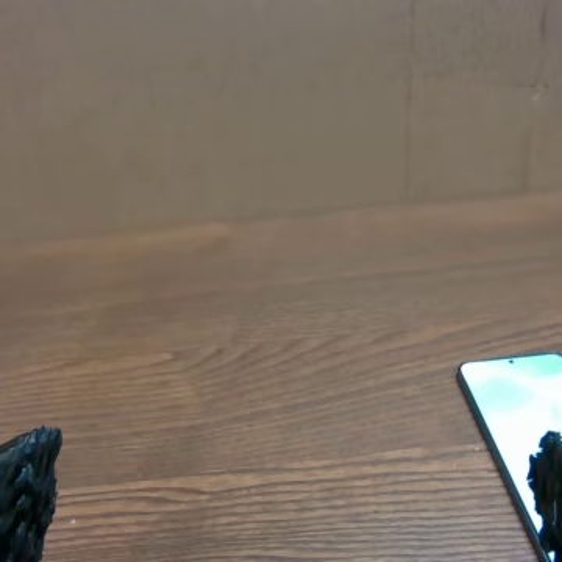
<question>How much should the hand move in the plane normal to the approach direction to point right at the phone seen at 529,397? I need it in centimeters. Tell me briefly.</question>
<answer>The gripper should go 14.8 cm right and 13.8 cm down.</answer>
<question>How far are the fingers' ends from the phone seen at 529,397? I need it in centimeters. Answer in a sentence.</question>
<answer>From the end effector fingertips to the phone seen at 529,397 it is 27.7 cm.</answer>
